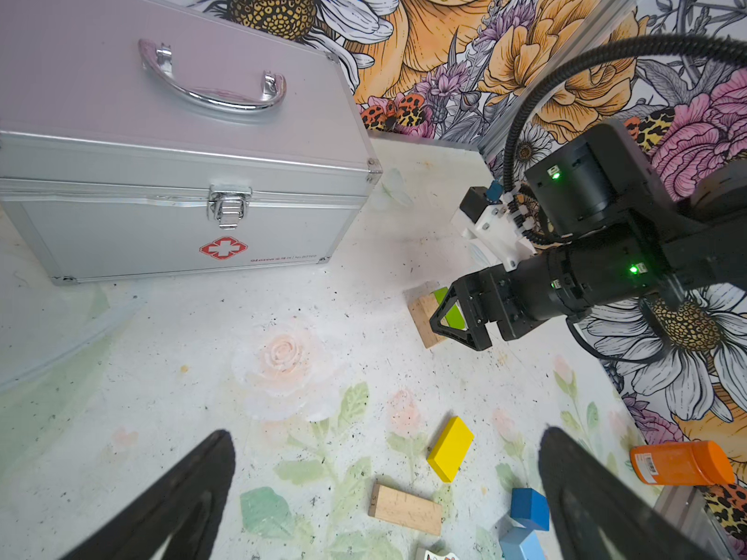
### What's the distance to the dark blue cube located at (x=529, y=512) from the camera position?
35.6cm

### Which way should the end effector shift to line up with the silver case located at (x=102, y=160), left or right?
left

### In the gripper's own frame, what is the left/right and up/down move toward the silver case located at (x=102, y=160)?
left 16.9cm / up 5.8cm

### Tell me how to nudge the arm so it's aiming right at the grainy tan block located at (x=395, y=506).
right 0.8cm / down 24.0cm

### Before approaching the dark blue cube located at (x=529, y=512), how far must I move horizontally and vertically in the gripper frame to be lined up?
right 16.1cm / down 30.2cm

